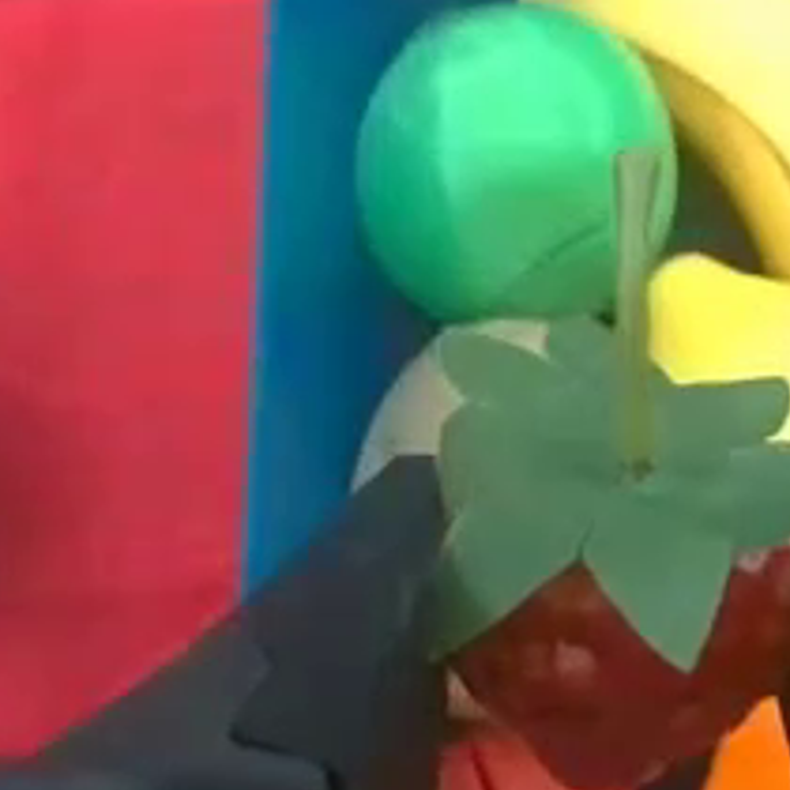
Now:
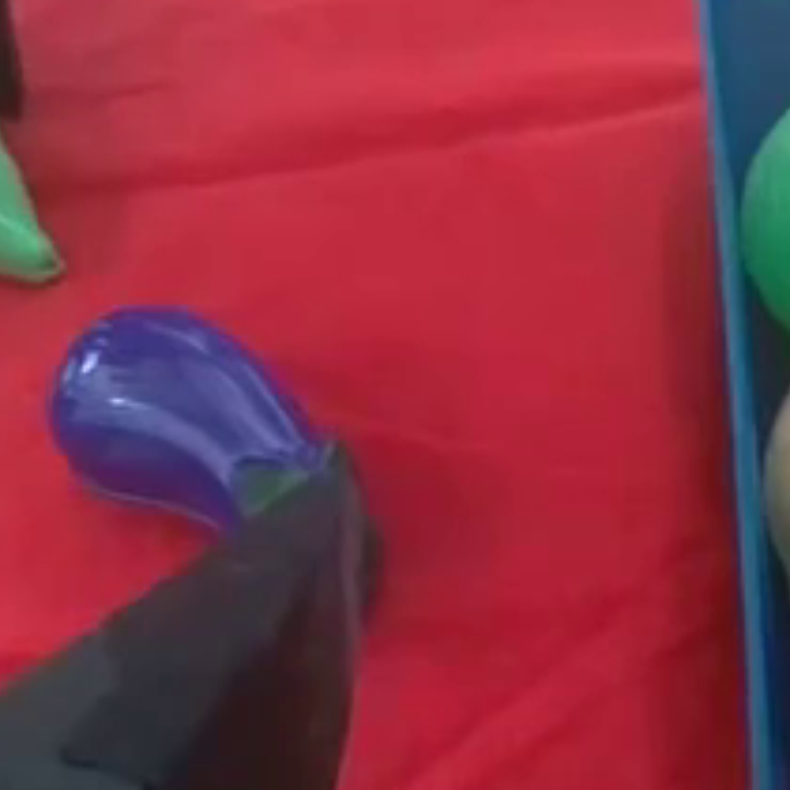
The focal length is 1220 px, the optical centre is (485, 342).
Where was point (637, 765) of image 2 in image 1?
hidden
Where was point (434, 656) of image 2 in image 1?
[25, 642]
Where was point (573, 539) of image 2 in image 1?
[177, 509]
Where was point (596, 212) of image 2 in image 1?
[223, 94]
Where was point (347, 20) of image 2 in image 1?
out of view
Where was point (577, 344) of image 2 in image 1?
[193, 268]
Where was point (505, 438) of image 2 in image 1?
[110, 383]
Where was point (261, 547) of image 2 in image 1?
on the gripper
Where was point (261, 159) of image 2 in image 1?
out of view
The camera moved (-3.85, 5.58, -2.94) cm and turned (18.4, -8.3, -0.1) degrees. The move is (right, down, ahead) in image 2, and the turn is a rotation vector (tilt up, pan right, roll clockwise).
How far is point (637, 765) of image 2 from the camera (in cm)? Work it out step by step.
Match in image 1: hidden, so can't triangulate
Depth by eye ≈ 19.3 cm
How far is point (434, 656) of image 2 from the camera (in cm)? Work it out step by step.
Match in image 1: (25, 642)
Lens distortion: small
Without the rotation = (25, 642) rotated by (-18.4, 8.3, 0.1) degrees = (168, 1084)
Disparity in y = 1084 − 656 = 428 px
Pixels from centre = 1084 − 342 = 742 px
Depth = (focal length × move down − pixels from centre × move ahead) / disparity = (1220 × 5.58 − 742 × (-2.94)) / 428 = (6807.6 − (-2181.48)) / 428 = 8989.08 / 428 = 21.0 cm
